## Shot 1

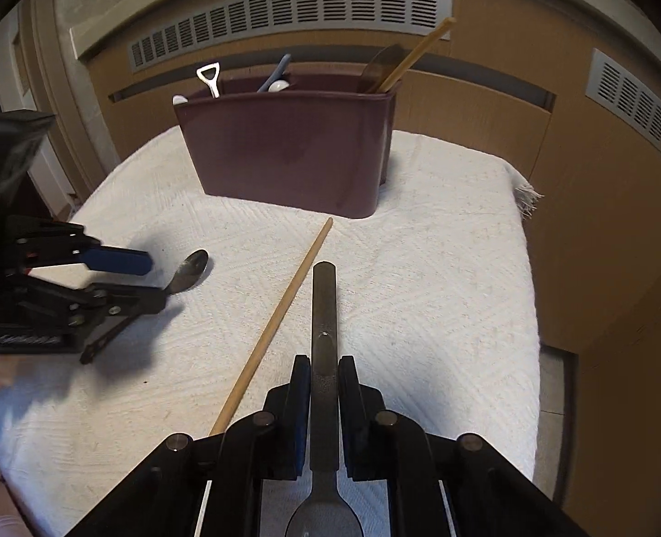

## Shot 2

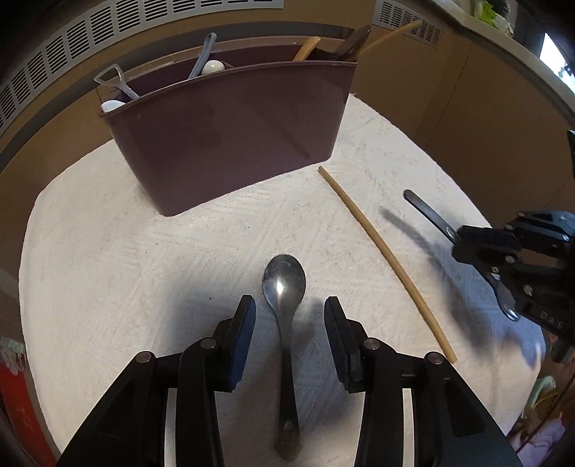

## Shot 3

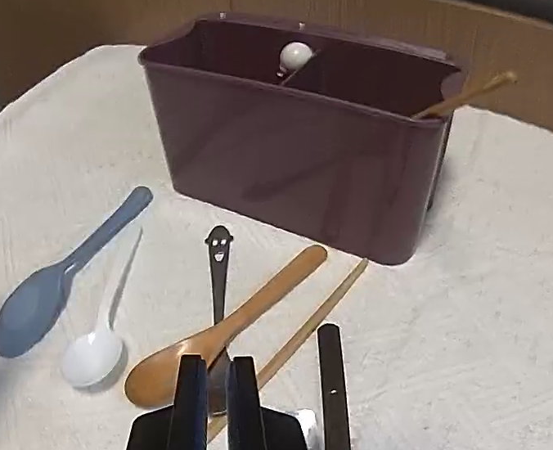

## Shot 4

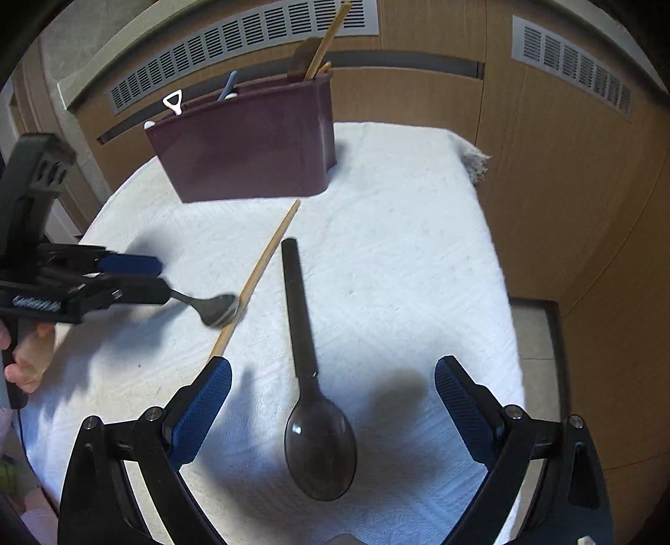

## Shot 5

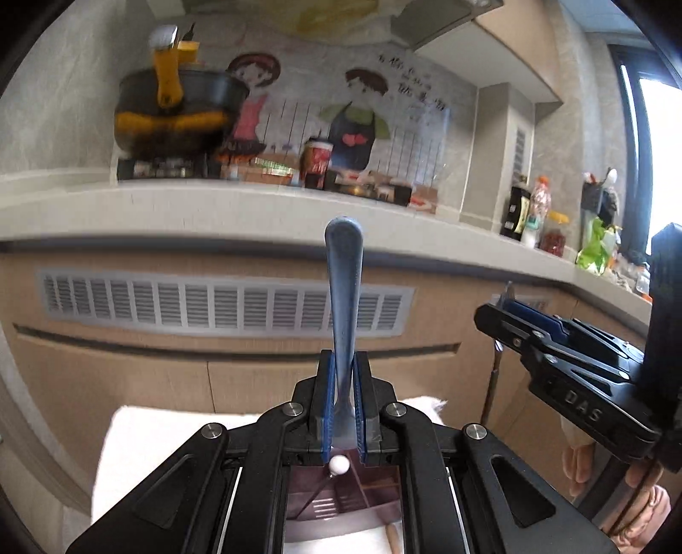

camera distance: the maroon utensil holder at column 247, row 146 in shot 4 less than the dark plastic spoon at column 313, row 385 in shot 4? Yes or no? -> no
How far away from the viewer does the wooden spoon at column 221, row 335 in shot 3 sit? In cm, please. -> The wooden spoon at column 221, row 335 in shot 3 sits about 26.3 cm away.
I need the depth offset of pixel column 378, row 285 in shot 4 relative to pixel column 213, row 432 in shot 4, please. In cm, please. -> 4.7 cm, approximately.
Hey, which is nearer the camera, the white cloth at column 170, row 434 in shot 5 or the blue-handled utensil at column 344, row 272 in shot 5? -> Going with the blue-handled utensil.
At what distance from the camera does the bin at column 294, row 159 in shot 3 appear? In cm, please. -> It's about 28.5 cm away.
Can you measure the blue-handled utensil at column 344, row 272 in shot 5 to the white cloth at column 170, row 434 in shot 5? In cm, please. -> About 38.7 cm, straight-line.
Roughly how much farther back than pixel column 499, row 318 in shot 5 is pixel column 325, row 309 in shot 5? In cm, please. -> That's about 19.8 cm.
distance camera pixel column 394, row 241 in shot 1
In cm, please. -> That's 21.0 cm.
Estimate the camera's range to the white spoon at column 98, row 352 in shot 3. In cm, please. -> 25.4 cm from the camera.
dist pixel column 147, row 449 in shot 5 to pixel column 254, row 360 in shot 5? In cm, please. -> Around 22.2 cm, point to point.
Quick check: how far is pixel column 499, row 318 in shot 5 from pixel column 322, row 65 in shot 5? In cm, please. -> Approximately 93.5 cm.
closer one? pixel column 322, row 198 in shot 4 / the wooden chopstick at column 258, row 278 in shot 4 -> The wooden chopstick at column 258, row 278 in shot 4 is closest.
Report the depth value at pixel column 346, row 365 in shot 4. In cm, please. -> Looks like 13.0 cm.
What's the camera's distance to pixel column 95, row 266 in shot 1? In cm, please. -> 14.7 cm from the camera.
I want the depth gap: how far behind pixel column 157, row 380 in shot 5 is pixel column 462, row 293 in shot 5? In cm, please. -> Pixel column 462, row 293 in shot 5 sits 11.5 cm further back.
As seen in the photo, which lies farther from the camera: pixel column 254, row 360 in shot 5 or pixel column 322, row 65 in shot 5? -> That would be pixel column 322, row 65 in shot 5.
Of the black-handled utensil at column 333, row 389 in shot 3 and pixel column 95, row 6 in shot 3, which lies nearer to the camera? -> The black-handled utensil at column 333, row 389 in shot 3 is closer to the camera.
